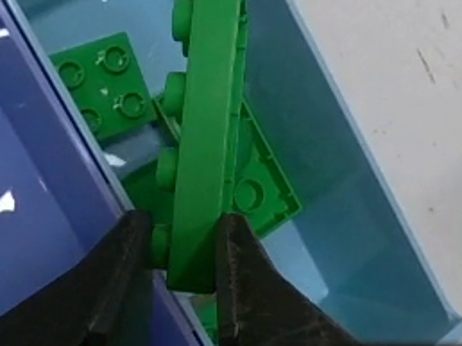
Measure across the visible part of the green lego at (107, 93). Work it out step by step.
Physical span ≈ 3.2 cm
Endpoints: (87, 44), (124, 134)
Apparent span = √((124 - 87)² + (134 - 44)²) = 97 px
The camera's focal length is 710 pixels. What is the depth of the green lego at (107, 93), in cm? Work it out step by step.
Depth = focal length × physical span / apparent span = 710 × 3.2 / 97 = 23.4 cm
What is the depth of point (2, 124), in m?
0.237
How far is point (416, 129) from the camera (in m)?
0.306
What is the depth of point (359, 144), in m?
0.211
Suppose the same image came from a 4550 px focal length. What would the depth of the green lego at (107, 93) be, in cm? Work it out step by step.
Depth = focal length × physical span / apparent span = 4550 × 3.2 / 97 = 150.1 cm
